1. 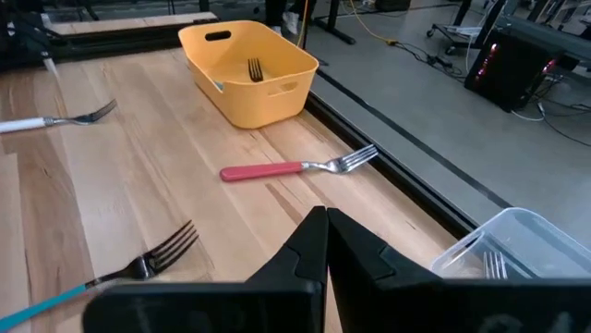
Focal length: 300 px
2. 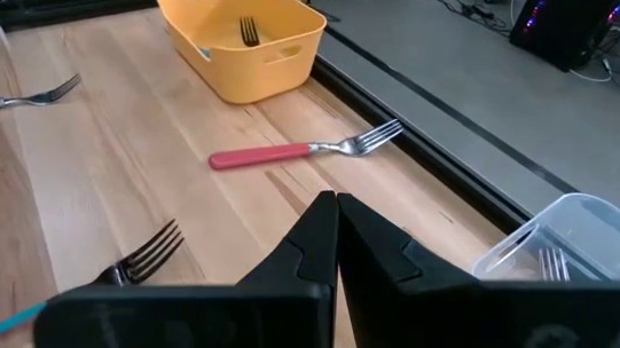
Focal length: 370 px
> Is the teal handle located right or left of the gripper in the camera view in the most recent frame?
left
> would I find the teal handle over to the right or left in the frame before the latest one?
left
